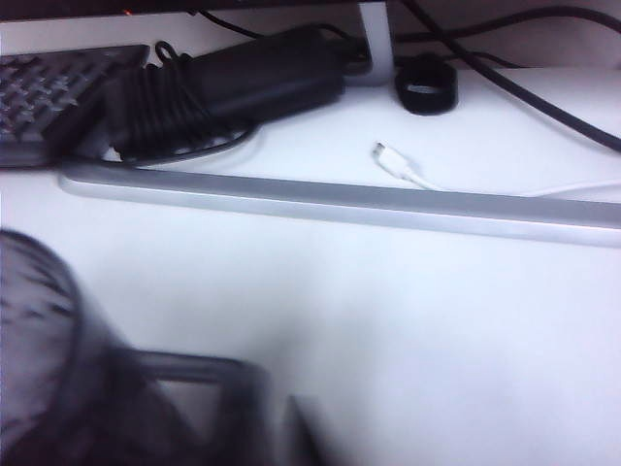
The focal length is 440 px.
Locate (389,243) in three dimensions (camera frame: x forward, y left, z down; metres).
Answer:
(0.208, -0.035, 0.005)

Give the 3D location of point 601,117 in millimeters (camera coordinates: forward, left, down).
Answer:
(248, -160, -64)

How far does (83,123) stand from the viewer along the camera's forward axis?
0.915ft

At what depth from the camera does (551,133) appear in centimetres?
24.6

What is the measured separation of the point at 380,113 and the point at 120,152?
0.528 feet

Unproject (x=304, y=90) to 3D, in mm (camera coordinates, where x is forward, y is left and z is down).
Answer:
(275, 7, -88)

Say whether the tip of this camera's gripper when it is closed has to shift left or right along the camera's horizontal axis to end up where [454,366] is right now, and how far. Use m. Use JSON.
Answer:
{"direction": "right", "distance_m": 0.060}

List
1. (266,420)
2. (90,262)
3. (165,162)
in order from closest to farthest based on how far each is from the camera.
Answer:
1. (266,420)
2. (90,262)
3. (165,162)

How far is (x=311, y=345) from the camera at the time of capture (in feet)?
0.578

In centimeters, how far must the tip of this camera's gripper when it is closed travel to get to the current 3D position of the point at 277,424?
6.8

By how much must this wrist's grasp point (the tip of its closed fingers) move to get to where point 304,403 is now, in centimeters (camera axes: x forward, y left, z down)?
(6.4, -0.5, 2.5)

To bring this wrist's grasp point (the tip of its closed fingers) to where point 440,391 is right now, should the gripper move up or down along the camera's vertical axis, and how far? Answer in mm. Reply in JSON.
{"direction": "down", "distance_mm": 20}

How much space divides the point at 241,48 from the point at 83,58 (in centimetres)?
13.2

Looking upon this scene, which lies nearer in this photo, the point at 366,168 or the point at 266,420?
the point at 266,420

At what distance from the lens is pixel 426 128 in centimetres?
26.4

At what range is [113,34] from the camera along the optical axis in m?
0.425

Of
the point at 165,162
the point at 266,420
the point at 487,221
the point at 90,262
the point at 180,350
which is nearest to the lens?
the point at 266,420

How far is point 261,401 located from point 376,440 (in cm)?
4.3

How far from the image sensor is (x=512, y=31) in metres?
0.309

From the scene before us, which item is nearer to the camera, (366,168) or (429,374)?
(429,374)

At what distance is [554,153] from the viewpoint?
0.234m

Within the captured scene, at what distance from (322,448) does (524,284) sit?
0.340 ft

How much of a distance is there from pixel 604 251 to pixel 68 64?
0.360 metres

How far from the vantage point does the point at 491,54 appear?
31.2 cm

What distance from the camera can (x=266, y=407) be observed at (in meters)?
0.161

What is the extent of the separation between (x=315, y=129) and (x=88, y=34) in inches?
11.80
